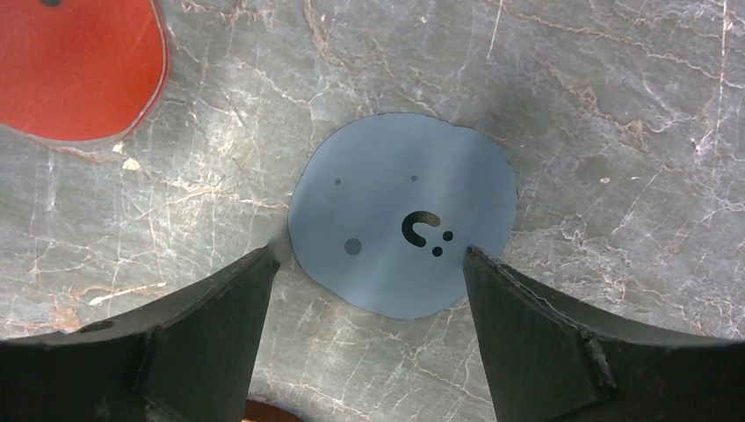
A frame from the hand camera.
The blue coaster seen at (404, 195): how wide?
approx. 8.6 cm
